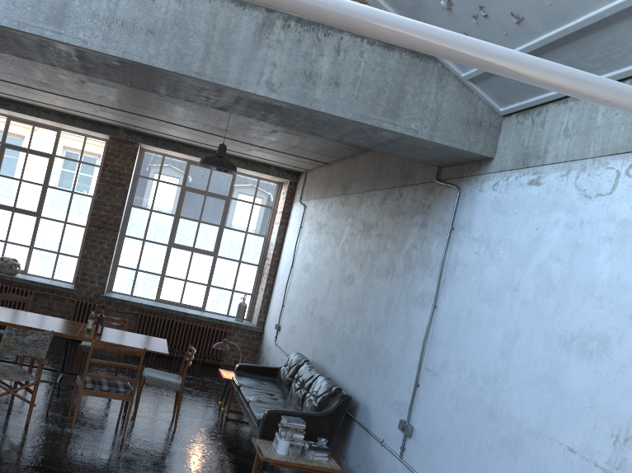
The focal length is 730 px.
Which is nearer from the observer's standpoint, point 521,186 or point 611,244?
point 611,244

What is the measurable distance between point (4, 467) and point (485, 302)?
421cm

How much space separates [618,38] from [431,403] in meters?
3.20

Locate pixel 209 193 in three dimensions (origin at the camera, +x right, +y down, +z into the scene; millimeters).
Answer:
(-2108, -861, 14478)

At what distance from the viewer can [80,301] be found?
13037 mm

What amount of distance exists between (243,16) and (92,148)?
9.30m

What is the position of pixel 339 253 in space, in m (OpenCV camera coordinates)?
(0.32, 0.23, 9.91)

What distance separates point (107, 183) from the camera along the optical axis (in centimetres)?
1331

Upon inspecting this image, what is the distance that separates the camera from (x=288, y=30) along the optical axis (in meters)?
5.56

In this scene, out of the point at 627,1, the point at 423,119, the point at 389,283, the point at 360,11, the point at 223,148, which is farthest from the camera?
the point at 223,148

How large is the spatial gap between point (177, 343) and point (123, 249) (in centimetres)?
222

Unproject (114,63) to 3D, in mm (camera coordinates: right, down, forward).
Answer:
(-1547, -1325, 5561)

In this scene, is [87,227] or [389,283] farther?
[87,227]

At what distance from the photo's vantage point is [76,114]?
12.9 metres

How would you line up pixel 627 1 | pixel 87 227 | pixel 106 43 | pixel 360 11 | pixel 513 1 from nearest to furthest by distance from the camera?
pixel 360 11, pixel 627 1, pixel 513 1, pixel 106 43, pixel 87 227

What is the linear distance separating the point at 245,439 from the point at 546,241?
17.0ft

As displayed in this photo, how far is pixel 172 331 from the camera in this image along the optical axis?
13401mm

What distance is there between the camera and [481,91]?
5.85 meters

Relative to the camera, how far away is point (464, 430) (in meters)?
5.39

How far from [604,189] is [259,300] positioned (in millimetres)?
10371

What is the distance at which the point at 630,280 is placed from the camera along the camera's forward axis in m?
4.00

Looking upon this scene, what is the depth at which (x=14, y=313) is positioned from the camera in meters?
8.57

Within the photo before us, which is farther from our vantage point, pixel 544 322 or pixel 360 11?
pixel 544 322
